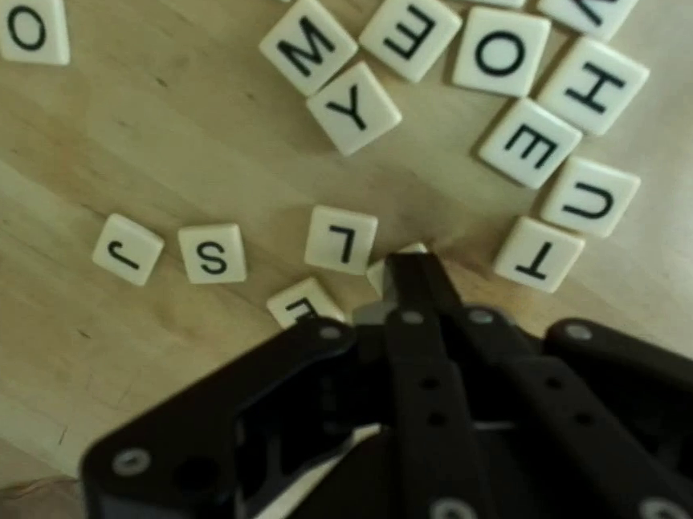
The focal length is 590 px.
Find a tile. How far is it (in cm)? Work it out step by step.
Pixel: (531, 140)
Opposite edges: (507, 175), (552, 114)
Size in the image = √((552 - 507)² + (175 - 114)²) = 76 px
Actual size ≈ 1.8 cm
Depth = focal length · actual size / size in the image = 590 · 1.8 / 76 = 14.0 cm
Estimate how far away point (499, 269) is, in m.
0.17
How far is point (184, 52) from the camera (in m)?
0.16
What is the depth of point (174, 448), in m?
0.09
